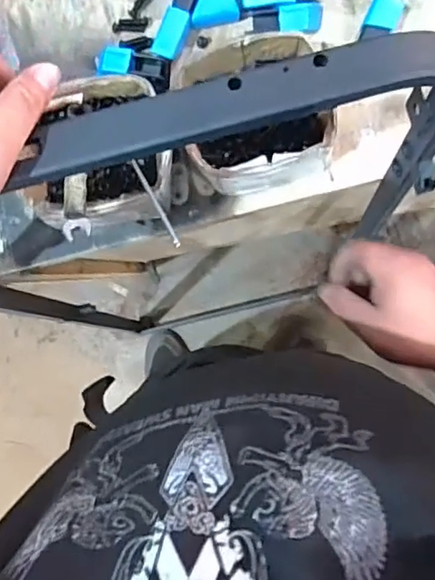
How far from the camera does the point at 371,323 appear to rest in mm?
468

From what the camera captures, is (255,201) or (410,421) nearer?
(255,201)

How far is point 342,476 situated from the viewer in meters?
0.28

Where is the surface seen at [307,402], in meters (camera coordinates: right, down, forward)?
(0.051, 0.062, 0.329)

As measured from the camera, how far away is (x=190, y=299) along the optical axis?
1.41m

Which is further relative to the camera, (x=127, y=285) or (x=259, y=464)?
(x=127, y=285)

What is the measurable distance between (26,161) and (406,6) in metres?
0.52

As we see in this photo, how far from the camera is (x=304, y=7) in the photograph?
61.2 centimetres

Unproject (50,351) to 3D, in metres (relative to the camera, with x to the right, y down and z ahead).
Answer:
(-0.419, 0.151, 1.466)

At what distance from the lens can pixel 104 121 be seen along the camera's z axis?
33.1 cm

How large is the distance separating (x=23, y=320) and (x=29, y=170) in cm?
117.5

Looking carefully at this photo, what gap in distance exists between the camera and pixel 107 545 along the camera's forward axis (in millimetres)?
271

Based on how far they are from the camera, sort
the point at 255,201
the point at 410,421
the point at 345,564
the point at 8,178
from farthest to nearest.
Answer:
the point at 410,421 → the point at 255,201 → the point at 8,178 → the point at 345,564

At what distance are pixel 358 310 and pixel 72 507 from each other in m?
0.28

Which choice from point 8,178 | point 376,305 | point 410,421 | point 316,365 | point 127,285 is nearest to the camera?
point 8,178

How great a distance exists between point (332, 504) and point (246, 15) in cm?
53.9

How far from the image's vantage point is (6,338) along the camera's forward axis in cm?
145.0

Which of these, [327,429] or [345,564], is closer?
[345,564]

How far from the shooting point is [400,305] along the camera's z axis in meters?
0.45

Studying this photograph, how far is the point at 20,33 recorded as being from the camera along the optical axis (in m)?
0.66

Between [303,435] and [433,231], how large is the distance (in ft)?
4.03

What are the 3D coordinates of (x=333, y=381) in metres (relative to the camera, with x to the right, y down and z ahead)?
(0.158, 0.122, 0.791)

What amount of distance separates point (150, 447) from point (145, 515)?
47 millimetres
